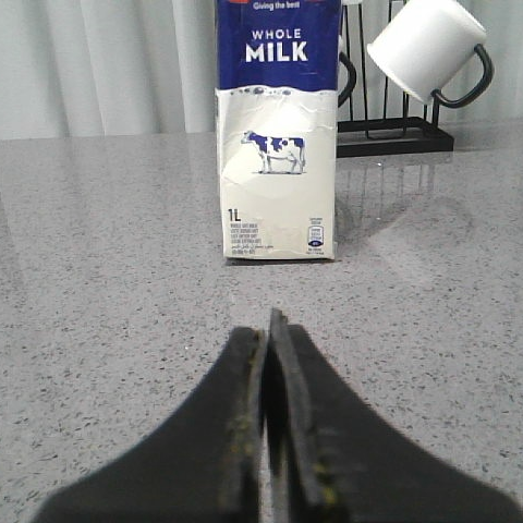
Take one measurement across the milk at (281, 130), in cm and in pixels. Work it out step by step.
True size ≈ 7.2 cm
Endpoints: (217, 130), (336, 130)
Apparent size = 336 - 217 = 119 px
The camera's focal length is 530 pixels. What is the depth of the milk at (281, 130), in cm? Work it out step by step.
Depth = focal length * true size / apparent size = 530 * 7.2 / 119 = 32.1 cm
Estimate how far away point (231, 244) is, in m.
0.353
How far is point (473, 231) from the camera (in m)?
0.395
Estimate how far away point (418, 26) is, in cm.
52.2
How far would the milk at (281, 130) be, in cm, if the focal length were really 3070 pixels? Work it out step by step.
Depth = focal length * true size / apparent size = 3070 * 7.2 / 119 = 185.7 cm
